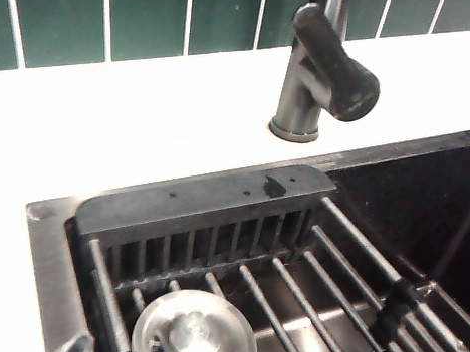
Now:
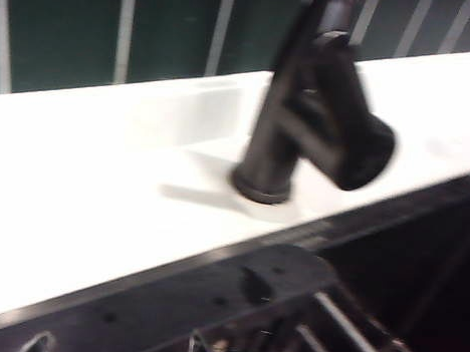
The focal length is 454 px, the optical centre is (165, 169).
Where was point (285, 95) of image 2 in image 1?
[303, 57]
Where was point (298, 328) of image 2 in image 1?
[314, 228]
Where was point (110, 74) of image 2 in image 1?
[181, 48]
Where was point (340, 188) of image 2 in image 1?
[338, 119]
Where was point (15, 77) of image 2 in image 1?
[116, 51]
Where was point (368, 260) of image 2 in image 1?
[378, 188]
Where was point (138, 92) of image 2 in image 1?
[199, 62]
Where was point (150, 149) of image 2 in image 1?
[209, 106]
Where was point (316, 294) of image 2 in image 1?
[323, 198]
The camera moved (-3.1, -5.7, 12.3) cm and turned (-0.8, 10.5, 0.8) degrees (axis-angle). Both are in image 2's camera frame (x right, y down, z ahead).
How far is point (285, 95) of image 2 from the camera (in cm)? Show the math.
Match in image 1: (303, 57)
Lens distortion: small
Without the rotation = (303, 57) rotated by (0.8, -10.5, -0.8) degrees = (215, 53)
Parallax in x = 215 - 285 = -70 px
Pixels from centre = 215 - 165 = 50 px
Depth = (focal length · move right - pixels from centre · move ahead) / parallax = (454 · (-3.1) - 50 · 12.3) / (-70) = (-1407.4 - 615) / (-70) = -2022.4 / (-70) = 28.9 cm
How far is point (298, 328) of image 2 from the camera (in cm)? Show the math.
Match in image 1: (314, 228)
Lens distortion: small
Without the rotation = (314, 228) rotated by (0.8, -10.5, -0.8) degrees = (227, 218)
Parallax in y = 218 - 328 = -110 px
Pixels from centre = 218 - 169 = 49 px
Depth = (focal length · move down - pixels from centre · move ahead) / parallax = (454 · (-5.7) - 49 · 12.3) / (-110) = (-2587.8 - 602.7) / (-110) = -3190.5 / (-110) = 29.0 cm
